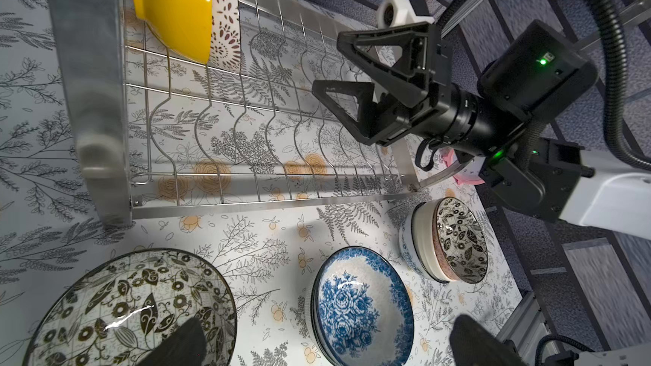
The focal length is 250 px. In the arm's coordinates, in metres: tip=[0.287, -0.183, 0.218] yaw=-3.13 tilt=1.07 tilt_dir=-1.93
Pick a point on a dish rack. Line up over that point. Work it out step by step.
Dish rack: at (197, 168)
Where the gripper would land: (221, 327)
Offset right in the picture ≈ -0.043 m
Offset up in the picture ≈ 0.149 m
Picture right, in the arm's axes = (cos(yaw), sin(yaw)) = (cos(-3.13), sin(-3.13)) = (-1.000, -0.012)
Picture up, in the arm's axes = (-sin(yaw), cos(yaw)) = (0.012, -1.000)
Move = offset right × picture right + offset up × picture up = -0.043 × (-1.000, -0.012) + 0.149 × (0.012, -1.000) = (0.045, -0.148) m
Goal = tip + move = (0.287, -0.183) + (0.045, -0.148) = (0.332, -0.331) m
Length of the move = √(0.045² + (-0.148)²) = 0.155 m
Already lined up (within 0.02 m)? 0.155 ≥ 0.02, so no
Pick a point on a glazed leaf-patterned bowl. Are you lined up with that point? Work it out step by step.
Glazed leaf-patterned bowl: at (114, 315)
Where the gripper would land: (221, 327)
Offset right in the picture ≈ -0.075 m
Offset up in the picture ≈ 0.008 m
Picture right, in the arm's axes = (cos(yaw), sin(yaw)) = (cos(-3.13), sin(-3.13)) = (-1.000, -0.012)
Picture up, in the arm's axes = (-sin(yaw), cos(yaw)) = (0.012, -1.000)
Move = offset right × picture right + offset up × picture up = -0.075 × (-1.000, -0.012) + 0.008 × (0.012, -1.000) = (0.075, -0.007) m
Goal = tip + move = (0.287, -0.183) + (0.075, -0.007) = (0.362, -0.190) m
Length of the move = √(0.075² + (-0.007)²) = 0.075 m
Lined up (within 0.02 m)? 0.075 ≥ 0.02, so no
